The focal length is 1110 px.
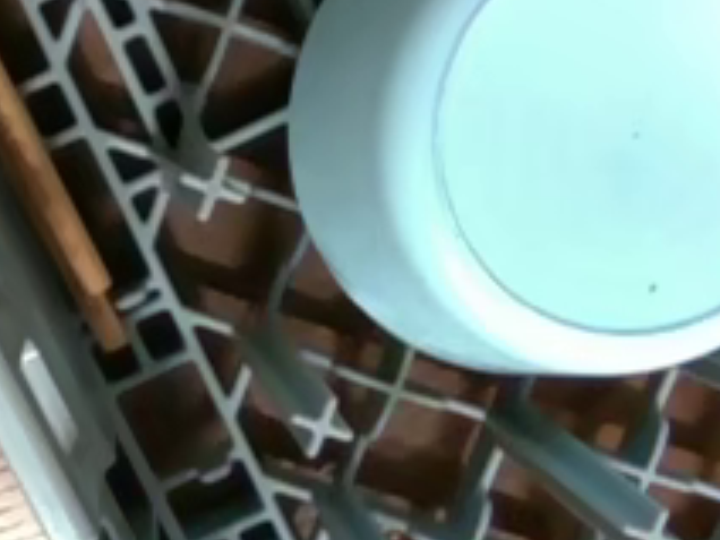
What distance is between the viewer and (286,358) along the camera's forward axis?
291 millimetres

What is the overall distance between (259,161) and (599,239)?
9.9 centimetres

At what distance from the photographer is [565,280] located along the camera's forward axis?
9.17 inches

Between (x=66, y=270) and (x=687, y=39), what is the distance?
149 mm

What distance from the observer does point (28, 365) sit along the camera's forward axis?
22.9cm

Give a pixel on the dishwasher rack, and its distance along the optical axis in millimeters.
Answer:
(42, 419), 213 millimeters

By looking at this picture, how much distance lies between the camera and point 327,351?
314mm

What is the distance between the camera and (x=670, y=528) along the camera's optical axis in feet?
1.155

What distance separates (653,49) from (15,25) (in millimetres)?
151

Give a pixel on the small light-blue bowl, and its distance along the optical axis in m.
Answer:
[582,113], 0.228 m

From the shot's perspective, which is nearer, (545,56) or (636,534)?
(545,56)

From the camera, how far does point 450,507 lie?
32.9 cm

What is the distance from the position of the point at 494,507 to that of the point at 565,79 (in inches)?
6.09

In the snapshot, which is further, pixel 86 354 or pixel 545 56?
pixel 86 354

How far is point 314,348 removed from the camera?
12.29 inches

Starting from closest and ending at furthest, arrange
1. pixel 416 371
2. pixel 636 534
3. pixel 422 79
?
1. pixel 422 79
2. pixel 636 534
3. pixel 416 371

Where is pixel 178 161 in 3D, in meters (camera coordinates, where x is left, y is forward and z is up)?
(0.047, 0.283, 0.028)

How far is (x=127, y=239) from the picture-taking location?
29.1 cm

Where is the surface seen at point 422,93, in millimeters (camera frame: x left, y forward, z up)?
(-11, 220, 34)
